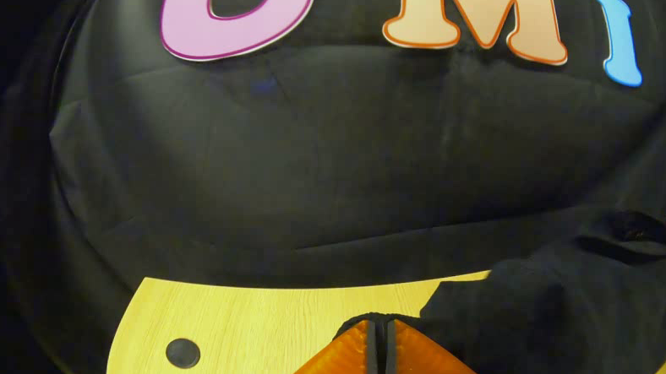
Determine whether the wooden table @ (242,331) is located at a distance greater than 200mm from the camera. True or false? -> True
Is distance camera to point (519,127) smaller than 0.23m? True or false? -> False
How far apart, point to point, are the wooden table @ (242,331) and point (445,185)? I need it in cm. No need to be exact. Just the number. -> 39
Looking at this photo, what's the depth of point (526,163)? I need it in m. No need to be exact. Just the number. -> 0.39
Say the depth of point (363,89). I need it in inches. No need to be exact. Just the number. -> 14
